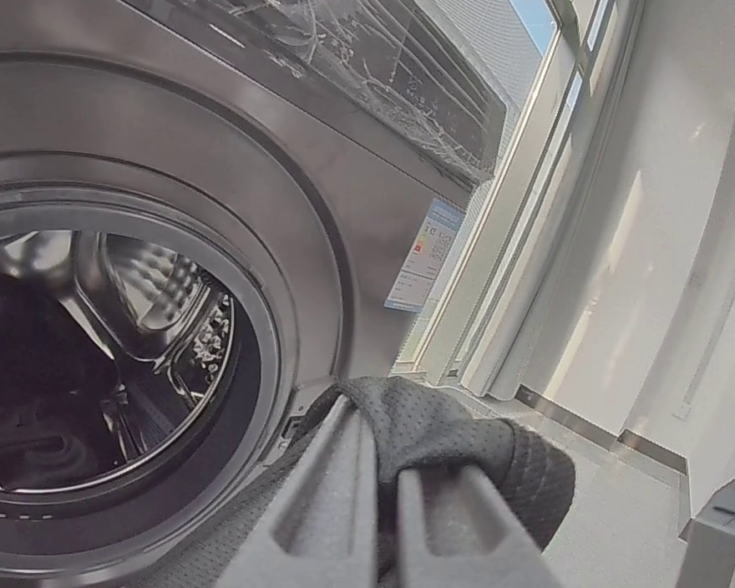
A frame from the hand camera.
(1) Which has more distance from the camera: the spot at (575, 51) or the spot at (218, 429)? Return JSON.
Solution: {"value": "spot at (575, 51)"}
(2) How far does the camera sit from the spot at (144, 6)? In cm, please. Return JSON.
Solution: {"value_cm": 15.9}
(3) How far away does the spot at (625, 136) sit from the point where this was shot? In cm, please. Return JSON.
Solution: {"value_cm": 209.7}
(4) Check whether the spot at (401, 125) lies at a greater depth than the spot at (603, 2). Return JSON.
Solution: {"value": false}
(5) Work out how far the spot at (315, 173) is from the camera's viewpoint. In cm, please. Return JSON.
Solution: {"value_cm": 27.9}
